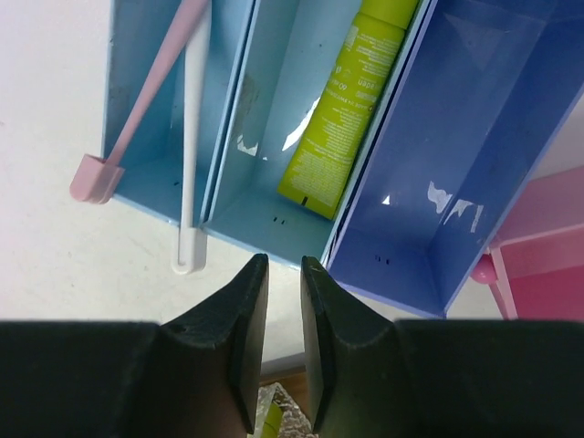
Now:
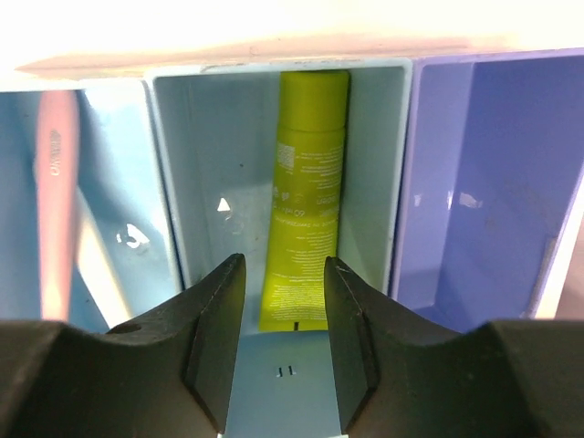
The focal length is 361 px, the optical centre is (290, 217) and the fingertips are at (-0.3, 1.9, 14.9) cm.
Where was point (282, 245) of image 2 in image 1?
[320, 111]
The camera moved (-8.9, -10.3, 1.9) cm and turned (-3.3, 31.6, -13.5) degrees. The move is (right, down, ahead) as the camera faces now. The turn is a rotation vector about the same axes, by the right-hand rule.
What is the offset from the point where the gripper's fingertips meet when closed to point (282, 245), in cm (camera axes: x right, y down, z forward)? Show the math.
In image 1: (320, 111)
Lens distortion: small
Without the rotation = (320, 111) rotated by (3.3, -31.6, 13.5) degrees = (140, 62)
Shift in y = 62 - 245 = -183 px
Pixels from centre = 62 - 217 = -155 px
Depth = (focal length × move down - pixels from centre × move ahead) / shift = (361 × (-10.3) - (-155) × 1.9) / (-183) = (-3718.3 - (-294.5)) / (-183) = -3423.8 / (-183) = 18.7 cm
Right of the camera = (x - centre x) × depth / focal length = (282 - 290) × 18.7 / 361 = -0.4 cm
Down from the camera = (y - centre y) × depth / focal length = (245 - 217) × 18.7 / 361 = 1.5 cm
Offset = (right, down, depth) - fingertips = (-0.4, 1.5, 18.7) - (-0.3, 1.9, 14.9) = (-0.1, -0.4, 3.8) cm
Is that point where the fingertips would close? no
